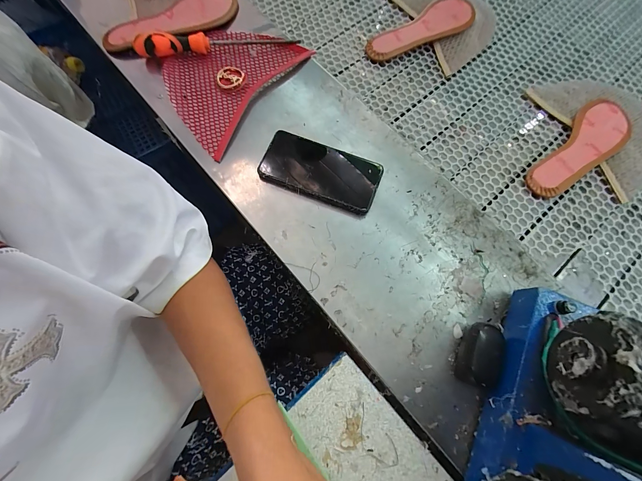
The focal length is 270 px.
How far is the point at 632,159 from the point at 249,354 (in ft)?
2.009

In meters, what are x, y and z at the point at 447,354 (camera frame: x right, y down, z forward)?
(0.150, 0.136, 0.325)

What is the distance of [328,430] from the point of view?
12.07 inches

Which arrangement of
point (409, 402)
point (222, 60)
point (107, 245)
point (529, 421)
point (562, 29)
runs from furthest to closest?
point (562, 29) → point (222, 60) → point (409, 402) → point (529, 421) → point (107, 245)

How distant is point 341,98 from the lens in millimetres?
416

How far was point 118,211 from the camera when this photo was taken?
21.2 cm

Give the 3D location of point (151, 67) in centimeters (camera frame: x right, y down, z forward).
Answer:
(-27.8, -28.2, 44.4)

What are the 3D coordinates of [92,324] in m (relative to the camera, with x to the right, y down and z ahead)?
(-0.172, 0.064, 0.205)

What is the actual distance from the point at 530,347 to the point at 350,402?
0.661 ft

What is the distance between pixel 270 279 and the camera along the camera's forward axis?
0.480m

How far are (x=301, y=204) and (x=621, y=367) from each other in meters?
0.332

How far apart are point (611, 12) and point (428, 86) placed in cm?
39.4

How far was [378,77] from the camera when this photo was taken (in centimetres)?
46.7

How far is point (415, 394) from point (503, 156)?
374mm

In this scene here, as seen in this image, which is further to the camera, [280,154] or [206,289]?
[280,154]

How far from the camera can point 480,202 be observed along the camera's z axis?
406mm

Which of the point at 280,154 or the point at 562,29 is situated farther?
the point at 562,29

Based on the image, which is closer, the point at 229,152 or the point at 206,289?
the point at 206,289

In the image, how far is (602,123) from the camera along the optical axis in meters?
0.420

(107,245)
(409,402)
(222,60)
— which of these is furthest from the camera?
(222,60)

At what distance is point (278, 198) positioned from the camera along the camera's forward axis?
38.0 cm

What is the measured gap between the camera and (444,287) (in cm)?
34.8

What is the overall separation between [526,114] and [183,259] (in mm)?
556
